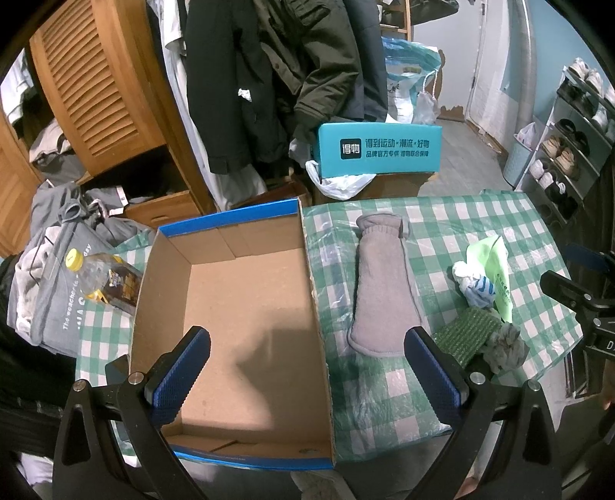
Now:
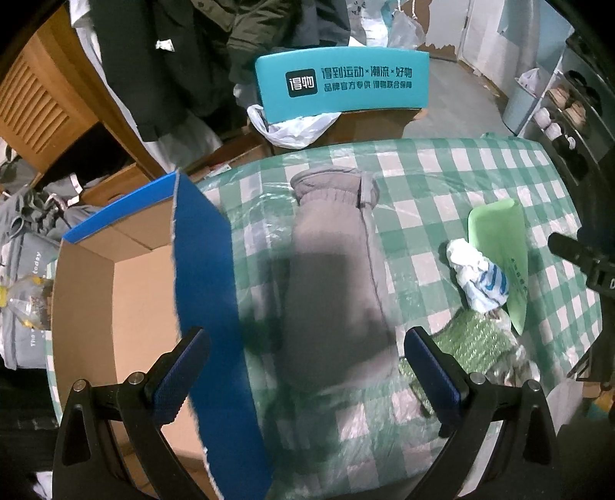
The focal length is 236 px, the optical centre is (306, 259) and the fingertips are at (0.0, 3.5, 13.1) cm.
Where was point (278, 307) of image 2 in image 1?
[348, 300]
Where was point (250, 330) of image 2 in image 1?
[326, 314]
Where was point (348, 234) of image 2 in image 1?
[394, 254]
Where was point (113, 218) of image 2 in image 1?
[221, 223]
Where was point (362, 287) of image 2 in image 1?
[402, 288]
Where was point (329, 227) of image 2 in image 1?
[383, 249]
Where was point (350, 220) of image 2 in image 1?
[395, 246]
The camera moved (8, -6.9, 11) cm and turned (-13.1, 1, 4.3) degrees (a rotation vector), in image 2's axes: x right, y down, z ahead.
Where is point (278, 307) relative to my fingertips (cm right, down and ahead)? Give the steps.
In image 1: (348, 300)
Lens distortion: small
Without the rotation = (348, 300) rotated by (13.1, -1, -4.3) degrees = (344, 243)
Parallax in x = 344 - 278 = 66 px
Pixels from centre = 344 - 306 = 38 px
Depth = (focal length × move right - pixels from centre × move ahead) / parallax = (236 × 8 - 38 × 11) / 66 = (1888 - 418) / 66 = 1470 / 66 = 22.3 cm
Right of the camera = (x - centre x) × depth / focal length = (278 - 306) × 22.3 / 236 = -2.6 cm
Down from the camera = (y - centre y) × depth / focal length = (307 - 259) × 22.3 / 236 = 4.5 cm
Offset = (right, down, depth) - fingertips = (-2.6, 4.5, 22.3) - (0.0, 3.5, 13.1) = (-2.6, 1.0, 9.2) cm
If I closed now, would that point be between the fingertips? no
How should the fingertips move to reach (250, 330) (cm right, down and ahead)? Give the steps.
In image 1: (326, 314)
Lens distortion: small
Without the rotation = (326, 314) rotated by (13.1, -1, -4.3) degrees = (323, 258)
Parallax in x = 323 - 250 = 73 px
Pixels from centre = 323 - 306 = 17 px
Depth = (focal length × move right - pixels from centre × move ahead) / parallax = (236 × 8 - 17 × 11) / 73 = (1888 - 187) / 73 = 1701 / 73 = 23.3 cm
Right of the camera ≈ -5.8 cm
Down from the camera ≈ 7.4 cm
Offset = (right, down, depth) - fingertips = (-5.8, 7.4, 23.3) - (0.0, 3.5, 13.1) = (-5.8, 3.9, 10.2) cm
If I closed now, would that point be between the fingertips? no
